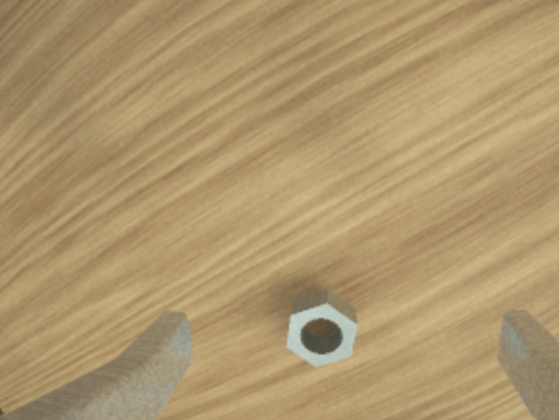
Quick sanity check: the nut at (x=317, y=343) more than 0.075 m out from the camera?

yes

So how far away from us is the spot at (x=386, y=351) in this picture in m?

approximately 0.183 m

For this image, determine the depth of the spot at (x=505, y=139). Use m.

approximately 0.154 m

